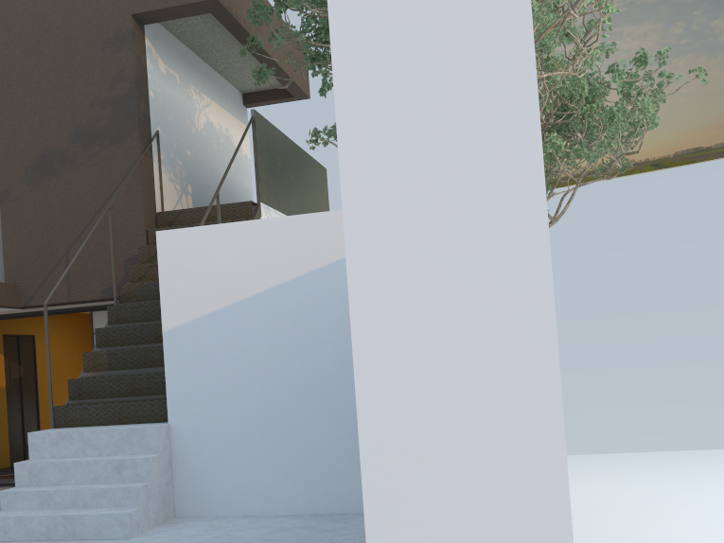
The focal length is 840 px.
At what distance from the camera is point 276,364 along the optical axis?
6.26m

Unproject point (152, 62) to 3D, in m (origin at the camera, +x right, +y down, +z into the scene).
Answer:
(-2.37, -2.35, 9.58)

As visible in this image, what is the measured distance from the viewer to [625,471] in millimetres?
12038

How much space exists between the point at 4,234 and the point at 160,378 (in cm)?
357

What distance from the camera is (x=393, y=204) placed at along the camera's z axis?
2.05 m

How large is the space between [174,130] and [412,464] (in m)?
8.60

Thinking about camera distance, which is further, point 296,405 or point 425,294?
point 296,405

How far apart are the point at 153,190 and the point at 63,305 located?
1663 millimetres

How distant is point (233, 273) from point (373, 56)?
4.45 m

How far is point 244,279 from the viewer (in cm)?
637

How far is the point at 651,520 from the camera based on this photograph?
28.2 feet

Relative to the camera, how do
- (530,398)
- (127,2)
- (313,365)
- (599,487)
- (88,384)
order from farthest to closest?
(599,487), (127,2), (88,384), (313,365), (530,398)

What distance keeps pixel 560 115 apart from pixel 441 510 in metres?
13.1

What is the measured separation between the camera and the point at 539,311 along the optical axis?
6.40 feet

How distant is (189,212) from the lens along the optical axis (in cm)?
910

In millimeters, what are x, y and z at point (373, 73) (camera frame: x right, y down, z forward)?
(27, -481, 2086)

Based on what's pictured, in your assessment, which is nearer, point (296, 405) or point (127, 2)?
point (296, 405)

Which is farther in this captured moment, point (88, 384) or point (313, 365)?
point (88, 384)

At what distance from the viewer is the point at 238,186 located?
39.4 ft

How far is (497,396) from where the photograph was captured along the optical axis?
76.9 inches

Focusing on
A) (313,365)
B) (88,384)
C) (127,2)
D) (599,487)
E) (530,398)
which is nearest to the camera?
(530,398)

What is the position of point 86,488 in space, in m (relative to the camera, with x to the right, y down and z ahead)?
(-2.00, 1.57, 5.90)

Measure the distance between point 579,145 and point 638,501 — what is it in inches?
238
